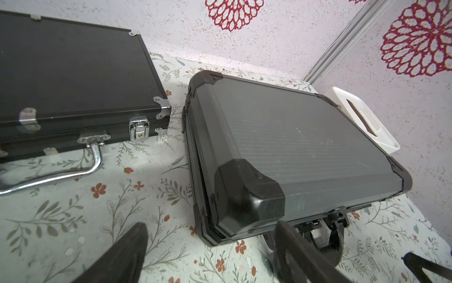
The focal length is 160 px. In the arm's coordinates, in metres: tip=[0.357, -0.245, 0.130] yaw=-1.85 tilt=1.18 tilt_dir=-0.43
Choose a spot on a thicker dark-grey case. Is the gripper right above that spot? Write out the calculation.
Thicker dark-grey case: pixel (293, 137)
Spot straight below the gripper: (179, 253)
Offset right in the picture ≈ 0.115 m
Offset up in the picture ≈ 0.111 m
Picture right, in the arm's axes = (cos(yaw), sin(yaw)) = (cos(-1.85), sin(-1.85)) = (-0.276, -0.961)
Picture up, in the arm's axes = (-sin(yaw), cos(yaw)) = (0.961, -0.276)
Move = offset right · picture right + offset up · picture up = 0.115 · (-0.276, -0.961) + 0.111 · (0.961, -0.276) = (0.075, -0.141) m
Goal = tip + move = (0.357, -0.245) + (0.075, -0.141) = (0.432, -0.386) m
Length of the move = √(0.075² + (-0.141)²) = 0.160 m
Lined up (within 0.02 m)? 0.160 ≥ 0.02, so no
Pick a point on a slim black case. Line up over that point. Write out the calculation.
Slim black case: pixel (73, 73)
Spot straight below the gripper: (179, 253)
Offset right in the picture ≈ -0.171 m
Offset up in the picture ≈ 0.173 m
Picture right, in the arm's axes = (cos(yaw), sin(yaw)) = (cos(-1.85), sin(-1.85)) = (-0.276, -0.961)
Picture up, in the arm's axes = (-sin(yaw), cos(yaw)) = (0.961, -0.276)
Move = offset right · picture right + offset up · picture up = -0.171 · (-0.276, -0.961) + 0.173 · (0.961, -0.276) = (0.213, 0.117) m
Goal = tip + move = (0.357, -0.245) + (0.213, 0.117) = (0.570, -0.128) m
Length of the move = √(0.213² + 0.117²) = 0.243 m
Lined up before the move (within 0.02 m)? 0.243 ≥ 0.02, so no
